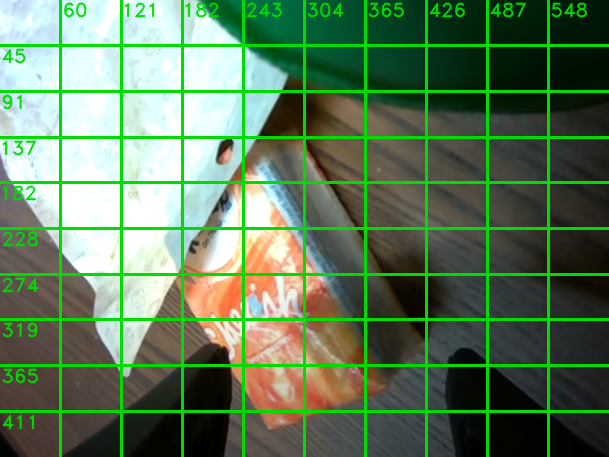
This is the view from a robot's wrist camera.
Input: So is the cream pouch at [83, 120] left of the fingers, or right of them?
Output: Left
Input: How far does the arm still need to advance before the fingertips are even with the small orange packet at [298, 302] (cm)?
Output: 2.4 cm
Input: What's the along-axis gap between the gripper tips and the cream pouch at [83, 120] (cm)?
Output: 7.3 cm
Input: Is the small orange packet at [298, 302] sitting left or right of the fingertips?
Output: Left
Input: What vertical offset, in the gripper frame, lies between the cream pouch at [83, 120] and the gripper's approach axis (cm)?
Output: Up by 3.4 cm
